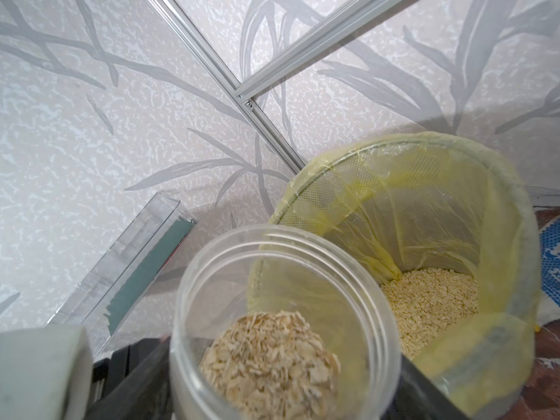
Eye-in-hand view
> what is distance of pixel column 5, row 35 to the camera
roughly 14.6 inches
> I want to know how far pixel column 387, row 106 is from the camera.
roughly 17.4 inches
> If you measured straight from pixel column 552, row 322 to pixel column 1, row 278 with a ruler, what would you get?
roughly 32.7 inches
> I want to know how far pixel column 552, row 322 is from the camera.
roughly 12.5 inches
> Let me know how far beyond pixel column 382, row 238 pixel column 299, row 162 sits along the viewing direction.
roughly 12.5 inches
